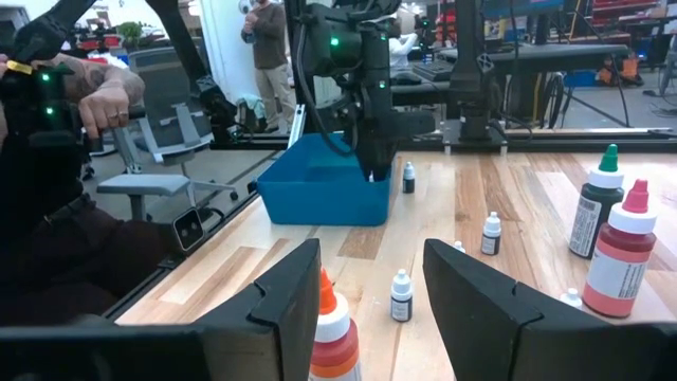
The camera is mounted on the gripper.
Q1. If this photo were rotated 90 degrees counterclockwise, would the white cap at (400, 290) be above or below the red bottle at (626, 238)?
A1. below

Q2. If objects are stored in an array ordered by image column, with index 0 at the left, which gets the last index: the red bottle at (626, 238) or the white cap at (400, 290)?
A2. the red bottle

